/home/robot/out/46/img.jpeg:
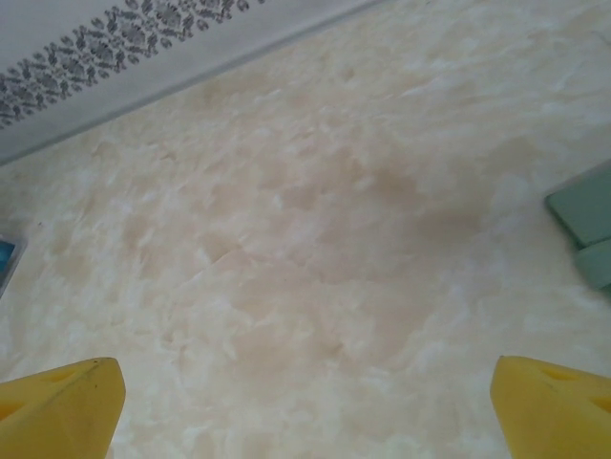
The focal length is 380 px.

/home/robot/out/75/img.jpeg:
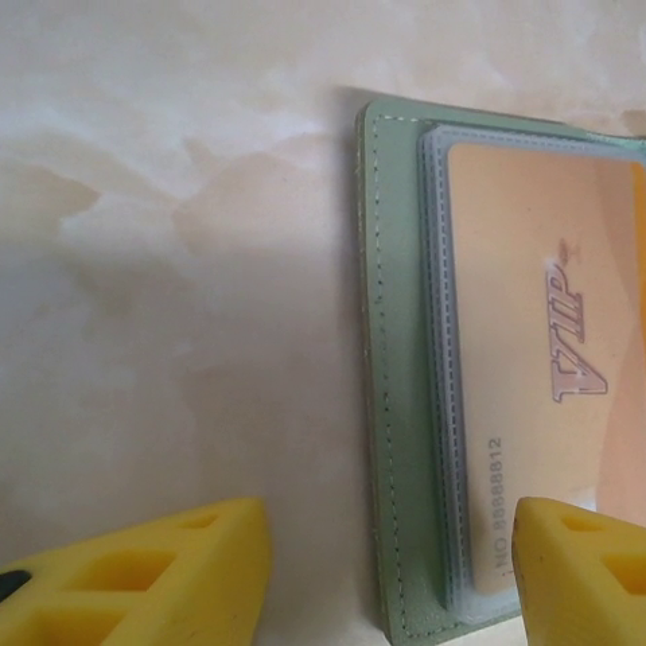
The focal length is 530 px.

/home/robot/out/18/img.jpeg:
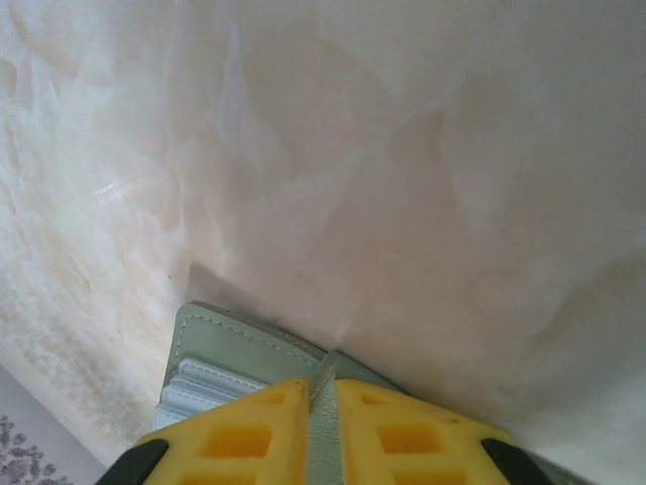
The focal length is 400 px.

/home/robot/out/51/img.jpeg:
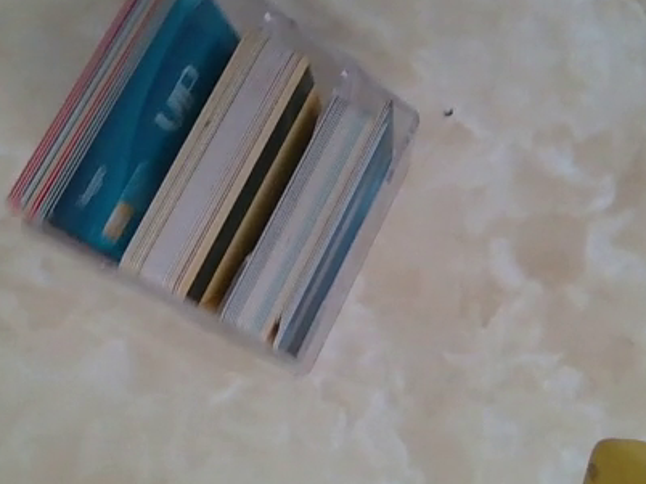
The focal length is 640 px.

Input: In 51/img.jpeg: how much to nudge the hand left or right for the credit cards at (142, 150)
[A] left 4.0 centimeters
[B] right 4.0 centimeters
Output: A
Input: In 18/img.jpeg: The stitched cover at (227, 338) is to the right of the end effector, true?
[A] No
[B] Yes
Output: A
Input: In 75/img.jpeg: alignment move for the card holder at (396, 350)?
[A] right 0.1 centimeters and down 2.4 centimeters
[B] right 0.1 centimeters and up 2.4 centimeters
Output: B
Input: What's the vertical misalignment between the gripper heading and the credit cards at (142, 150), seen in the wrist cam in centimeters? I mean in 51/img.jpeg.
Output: Up 1.0 centimeters.
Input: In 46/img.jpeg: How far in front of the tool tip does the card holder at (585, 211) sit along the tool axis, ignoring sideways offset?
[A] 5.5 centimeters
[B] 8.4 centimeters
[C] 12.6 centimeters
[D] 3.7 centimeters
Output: C
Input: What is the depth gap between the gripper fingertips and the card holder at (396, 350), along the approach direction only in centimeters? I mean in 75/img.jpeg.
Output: 1.9 centimeters.
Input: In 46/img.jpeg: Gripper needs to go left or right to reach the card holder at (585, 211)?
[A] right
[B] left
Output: A
